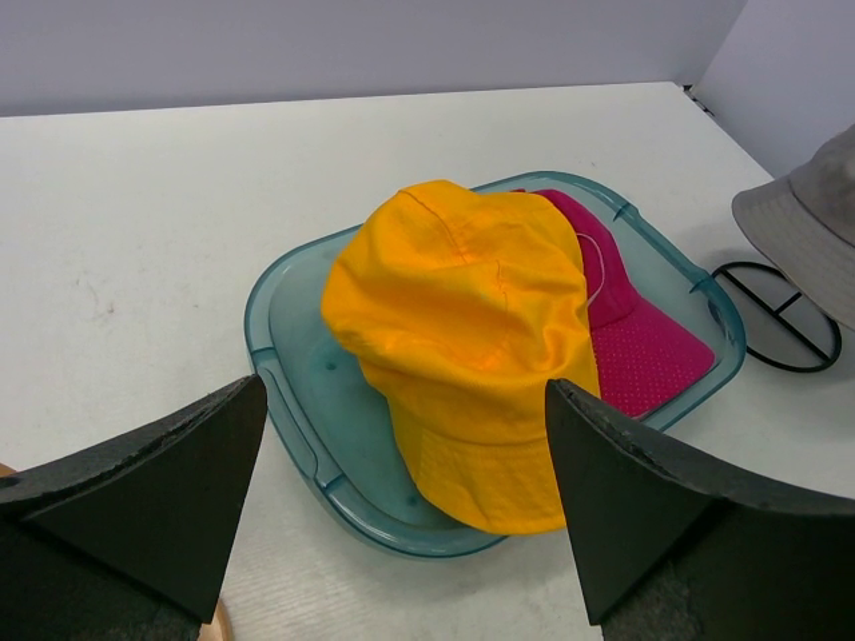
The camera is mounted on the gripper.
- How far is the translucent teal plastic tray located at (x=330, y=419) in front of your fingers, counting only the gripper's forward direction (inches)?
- 4.6 inches
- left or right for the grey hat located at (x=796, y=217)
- right
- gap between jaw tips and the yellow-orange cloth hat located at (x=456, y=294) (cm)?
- 15.7 centimeters
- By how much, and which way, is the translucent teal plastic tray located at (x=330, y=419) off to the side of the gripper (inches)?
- left: 2.7 inches
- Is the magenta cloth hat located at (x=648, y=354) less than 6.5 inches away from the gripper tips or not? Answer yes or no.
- no
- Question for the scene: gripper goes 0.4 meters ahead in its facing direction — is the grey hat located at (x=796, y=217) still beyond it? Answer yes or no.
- no
